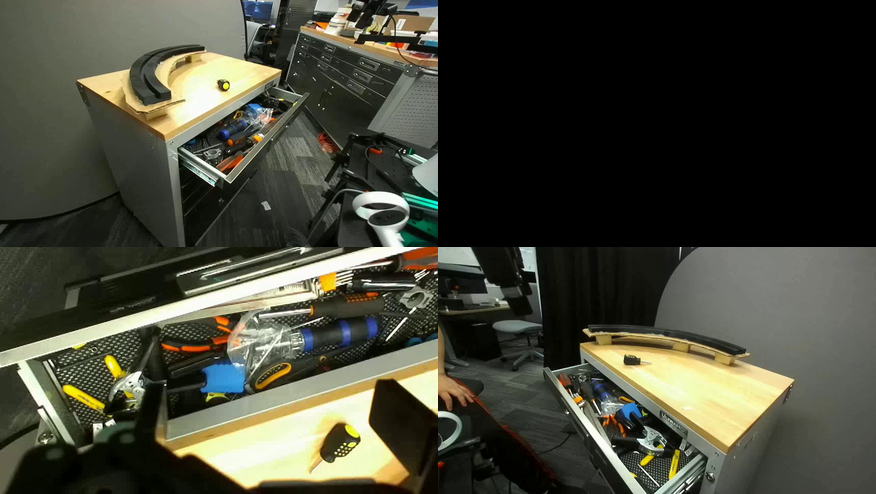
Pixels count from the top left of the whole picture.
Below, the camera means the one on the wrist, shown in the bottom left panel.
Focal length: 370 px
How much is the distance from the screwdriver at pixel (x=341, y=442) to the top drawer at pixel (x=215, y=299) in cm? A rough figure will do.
27 centimetres
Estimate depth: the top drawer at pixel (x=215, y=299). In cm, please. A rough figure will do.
46 centimetres
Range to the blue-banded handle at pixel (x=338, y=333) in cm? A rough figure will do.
59 centimetres
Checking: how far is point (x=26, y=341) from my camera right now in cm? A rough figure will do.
43 centimetres
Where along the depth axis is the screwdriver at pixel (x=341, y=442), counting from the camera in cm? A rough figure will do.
54 centimetres
